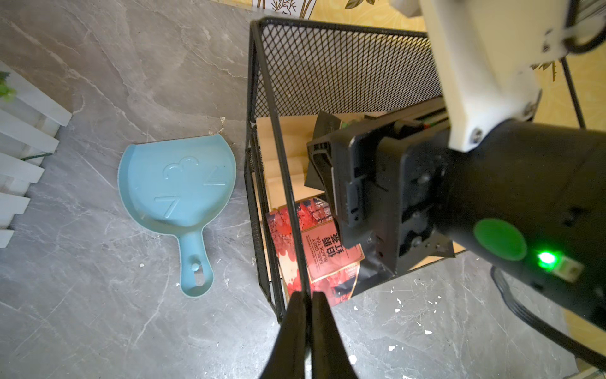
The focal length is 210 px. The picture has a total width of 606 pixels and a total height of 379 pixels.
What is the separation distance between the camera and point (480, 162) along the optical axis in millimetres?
75

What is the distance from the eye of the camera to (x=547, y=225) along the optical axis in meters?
0.061

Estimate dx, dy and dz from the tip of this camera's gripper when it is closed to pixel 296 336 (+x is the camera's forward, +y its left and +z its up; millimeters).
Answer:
(-27, 2, 5)

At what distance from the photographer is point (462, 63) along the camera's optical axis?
7.2 cm

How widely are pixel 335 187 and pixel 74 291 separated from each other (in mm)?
340

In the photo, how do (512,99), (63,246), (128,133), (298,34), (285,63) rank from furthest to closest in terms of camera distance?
(128,133)
(63,246)
(285,63)
(298,34)
(512,99)

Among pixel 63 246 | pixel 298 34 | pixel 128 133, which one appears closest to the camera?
pixel 298 34

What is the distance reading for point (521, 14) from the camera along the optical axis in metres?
0.065

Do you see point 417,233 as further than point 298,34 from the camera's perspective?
No

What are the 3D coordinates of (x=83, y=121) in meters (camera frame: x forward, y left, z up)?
(0.285, 0.298, 0.080)

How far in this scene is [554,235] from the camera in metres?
0.060

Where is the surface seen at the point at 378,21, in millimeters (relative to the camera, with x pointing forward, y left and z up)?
(484, -173, 349)

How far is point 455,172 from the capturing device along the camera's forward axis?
0.269 feet

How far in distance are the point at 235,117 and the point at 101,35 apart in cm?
21.9

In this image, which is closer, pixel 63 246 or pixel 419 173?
pixel 419 173

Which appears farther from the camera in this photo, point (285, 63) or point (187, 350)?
point (187, 350)

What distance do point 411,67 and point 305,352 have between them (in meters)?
0.202

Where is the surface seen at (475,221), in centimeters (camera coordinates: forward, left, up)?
(7.9, -6.4, -1.3)

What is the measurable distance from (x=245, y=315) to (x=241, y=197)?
153 millimetres

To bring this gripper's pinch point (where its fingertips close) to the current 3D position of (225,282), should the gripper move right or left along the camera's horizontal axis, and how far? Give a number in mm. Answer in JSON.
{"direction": "left", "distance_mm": 108}

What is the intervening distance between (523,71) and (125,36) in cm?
46.5

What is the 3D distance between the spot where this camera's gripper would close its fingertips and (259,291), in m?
0.233

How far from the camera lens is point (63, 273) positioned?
9.83 inches

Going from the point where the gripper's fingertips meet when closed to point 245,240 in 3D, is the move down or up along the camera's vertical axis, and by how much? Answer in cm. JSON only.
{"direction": "down", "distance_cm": 2.7}

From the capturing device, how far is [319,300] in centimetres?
8.6

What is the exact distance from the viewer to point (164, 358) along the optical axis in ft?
0.842

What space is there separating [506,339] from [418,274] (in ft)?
0.731
